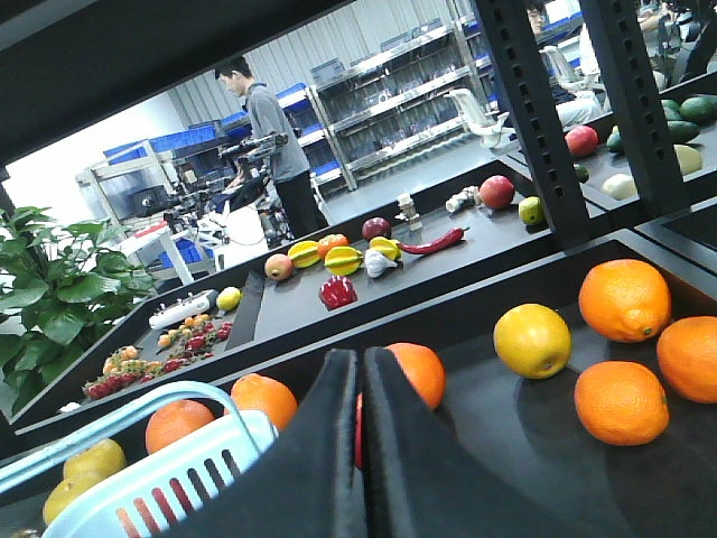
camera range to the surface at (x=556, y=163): 30 in.
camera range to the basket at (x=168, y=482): 20 in.
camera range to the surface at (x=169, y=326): 59 in.
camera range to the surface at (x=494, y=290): 31 in.
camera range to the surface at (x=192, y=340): 49 in.
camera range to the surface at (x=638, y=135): 29 in.
